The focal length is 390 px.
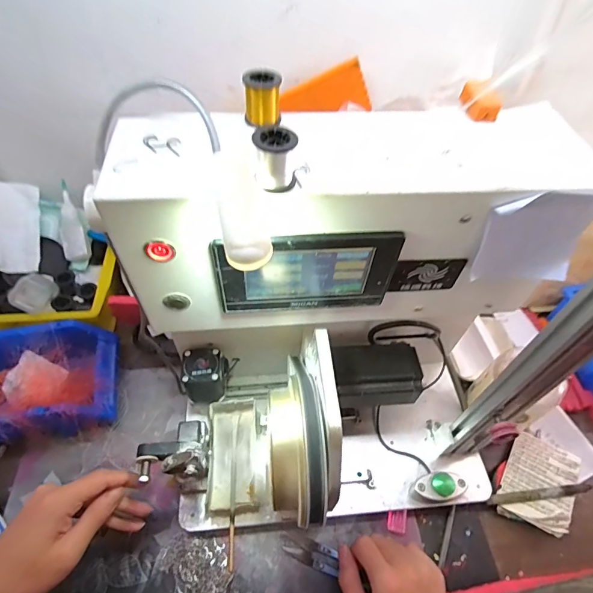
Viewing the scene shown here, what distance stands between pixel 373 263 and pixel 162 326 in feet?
0.619

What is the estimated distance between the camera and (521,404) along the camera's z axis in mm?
362

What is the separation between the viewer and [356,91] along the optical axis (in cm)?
50.3

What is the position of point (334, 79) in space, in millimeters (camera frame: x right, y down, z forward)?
(46, -267, 486)

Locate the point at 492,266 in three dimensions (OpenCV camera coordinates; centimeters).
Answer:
(15.3, -2.4, 30.8)

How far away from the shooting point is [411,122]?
1.029 ft

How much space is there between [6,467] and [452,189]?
1.814 ft

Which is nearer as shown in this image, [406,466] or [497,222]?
[497,222]

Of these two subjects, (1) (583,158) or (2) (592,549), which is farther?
(2) (592,549)

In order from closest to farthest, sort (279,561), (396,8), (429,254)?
(429,254)
(279,561)
(396,8)

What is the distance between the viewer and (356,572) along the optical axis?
0.375m

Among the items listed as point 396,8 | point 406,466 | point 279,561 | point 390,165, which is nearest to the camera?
point 390,165

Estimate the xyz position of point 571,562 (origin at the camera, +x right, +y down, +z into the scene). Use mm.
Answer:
(296, 286, 424)

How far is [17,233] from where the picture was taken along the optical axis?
0.559m

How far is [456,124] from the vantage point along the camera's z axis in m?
0.311

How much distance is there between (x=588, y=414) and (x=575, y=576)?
0.683ft

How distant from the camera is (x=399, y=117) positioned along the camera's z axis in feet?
1.050

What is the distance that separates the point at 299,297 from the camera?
330 millimetres

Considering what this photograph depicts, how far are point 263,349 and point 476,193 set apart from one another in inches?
13.73

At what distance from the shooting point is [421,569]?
36.9 centimetres

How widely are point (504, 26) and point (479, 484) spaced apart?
1.826 ft

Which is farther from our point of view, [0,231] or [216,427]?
[0,231]

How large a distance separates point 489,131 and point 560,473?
405 mm
